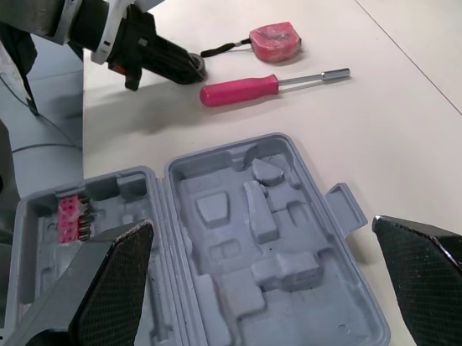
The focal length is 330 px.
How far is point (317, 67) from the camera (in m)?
0.392
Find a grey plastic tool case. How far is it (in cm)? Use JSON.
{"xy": [261, 305], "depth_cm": 23.3}
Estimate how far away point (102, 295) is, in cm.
6.5
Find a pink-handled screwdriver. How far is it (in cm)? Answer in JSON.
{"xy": [244, 90], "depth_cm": 35.8}
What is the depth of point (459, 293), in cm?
6.5
